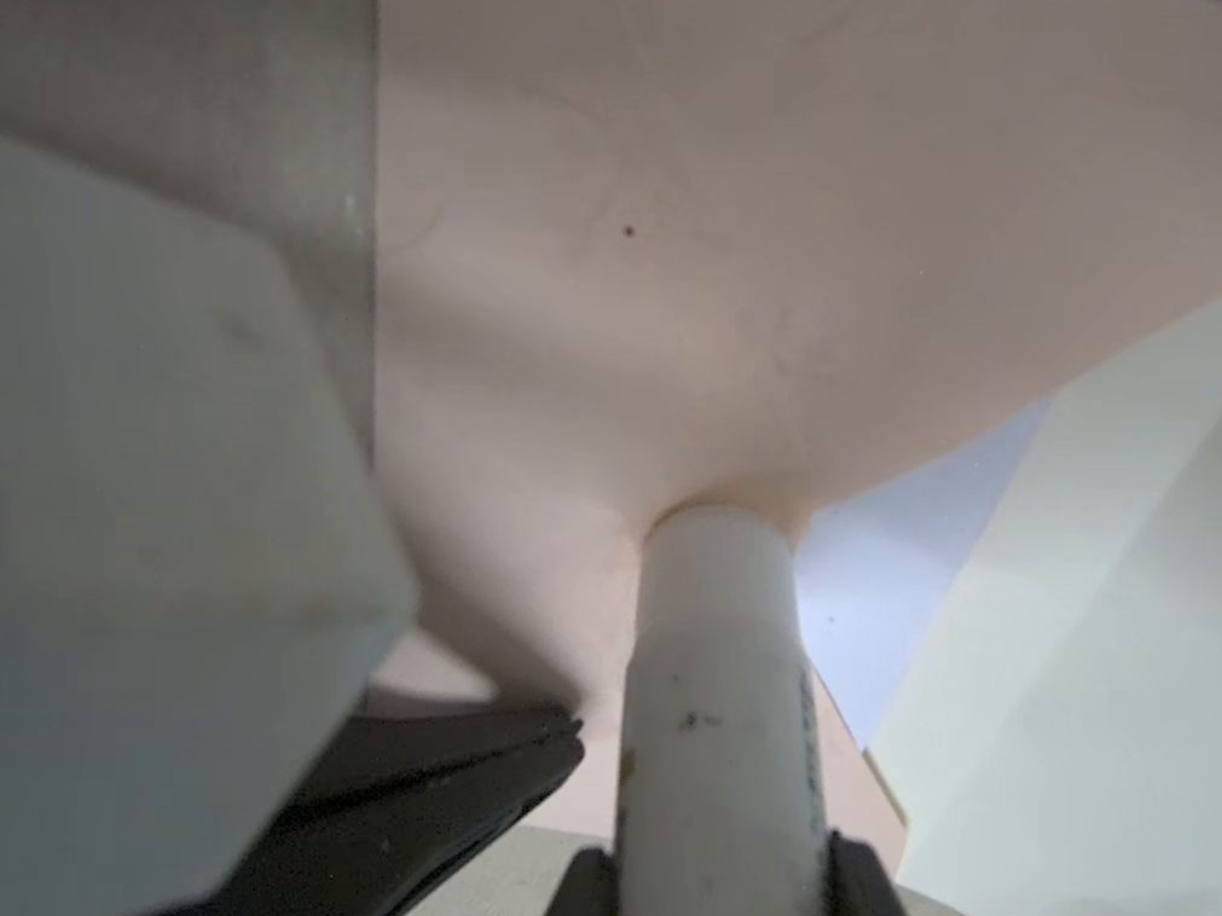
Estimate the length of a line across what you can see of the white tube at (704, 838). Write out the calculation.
Actual span ~ 2.3 cm
Edge pixels: (615, 838), (828, 838)
Span in the image = 828 - 615 = 213 px
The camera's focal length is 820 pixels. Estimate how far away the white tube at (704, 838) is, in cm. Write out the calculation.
Depth = focal length * actual span / span in the image = 820 * 2.3 / 213 = 8.9 cm
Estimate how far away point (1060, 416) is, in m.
0.11
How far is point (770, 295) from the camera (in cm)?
9.9
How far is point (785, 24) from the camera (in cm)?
8.3
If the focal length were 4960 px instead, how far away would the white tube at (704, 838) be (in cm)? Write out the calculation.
Depth = focal length * actual span / span in the image = 4960 * 2.3 / 213 = 53.6 cm
